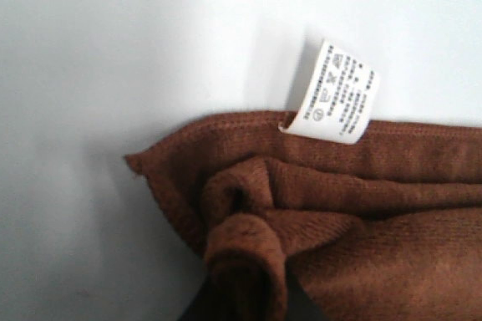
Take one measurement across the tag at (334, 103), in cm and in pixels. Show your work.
Real span: about 2.7 cm
Edges: (316, 138), (358, 59)
Span in pixels = sqrt((358 - 316)^2 + (138 - 59)^2) = 89 px
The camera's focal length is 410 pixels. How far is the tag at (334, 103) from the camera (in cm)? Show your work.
Depth = focal length * real span / span in pixels = 410 * 2.7 / 89 = 12.4 cm
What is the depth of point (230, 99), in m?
0.123
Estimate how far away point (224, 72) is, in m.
0.121
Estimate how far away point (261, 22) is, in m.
0.126
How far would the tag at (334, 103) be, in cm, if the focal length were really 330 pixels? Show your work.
Depth = focal length * real span / span in pixels = 330 * 2.7 / 89 = 10.0 cm
